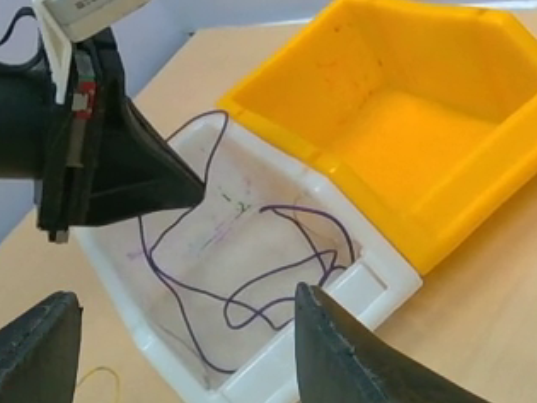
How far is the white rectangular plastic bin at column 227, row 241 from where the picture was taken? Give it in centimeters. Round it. Around 46 cm.
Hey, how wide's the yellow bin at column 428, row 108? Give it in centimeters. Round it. I'd estimate 12 cm.
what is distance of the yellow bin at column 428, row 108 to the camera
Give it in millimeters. 433 mm from the camera.
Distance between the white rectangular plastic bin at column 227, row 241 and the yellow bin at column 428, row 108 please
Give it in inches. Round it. Estimated: 6 in.
